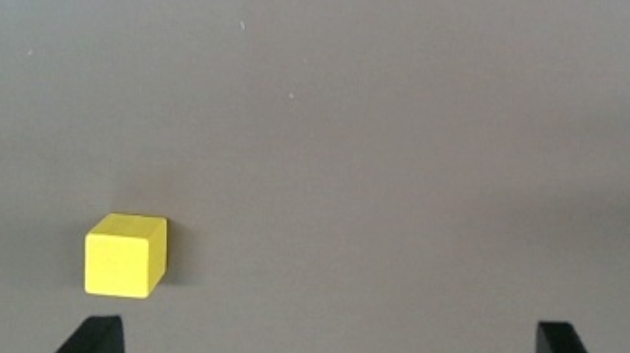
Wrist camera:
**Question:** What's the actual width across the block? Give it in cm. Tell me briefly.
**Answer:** Looks like 6.3 centimetres.

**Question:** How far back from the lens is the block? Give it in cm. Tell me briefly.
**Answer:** 53.3 centimetres.

